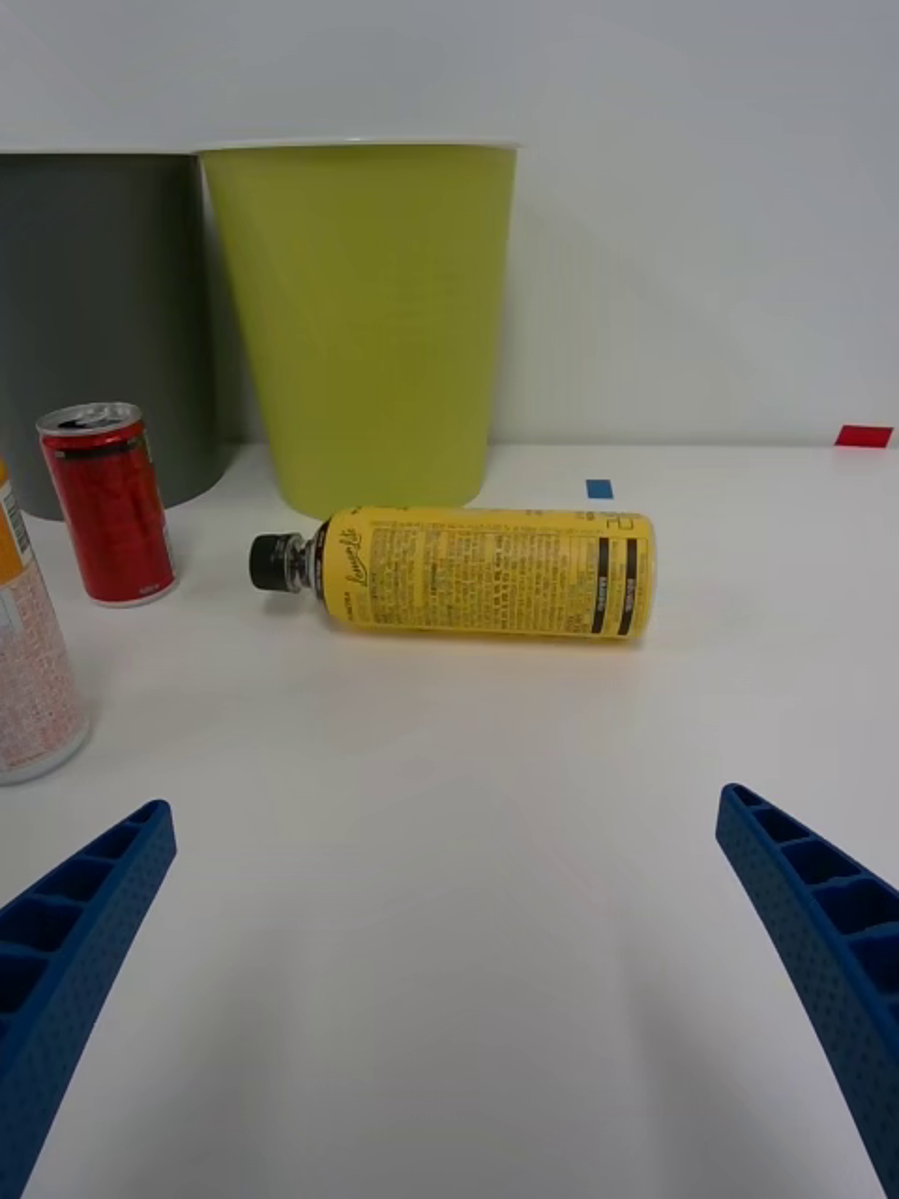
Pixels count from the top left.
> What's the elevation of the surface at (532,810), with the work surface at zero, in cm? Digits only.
0.0
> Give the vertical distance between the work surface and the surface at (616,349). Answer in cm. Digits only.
8.2
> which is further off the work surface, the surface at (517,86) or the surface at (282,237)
surface at (517,86)
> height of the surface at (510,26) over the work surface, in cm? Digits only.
30.0
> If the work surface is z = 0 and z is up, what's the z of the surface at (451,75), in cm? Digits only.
27.3
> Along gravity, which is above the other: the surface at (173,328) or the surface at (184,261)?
surface at (184,261)
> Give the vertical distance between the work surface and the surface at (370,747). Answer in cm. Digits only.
0.0
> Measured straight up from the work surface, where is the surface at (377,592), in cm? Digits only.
3.5
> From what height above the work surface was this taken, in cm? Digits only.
21.9
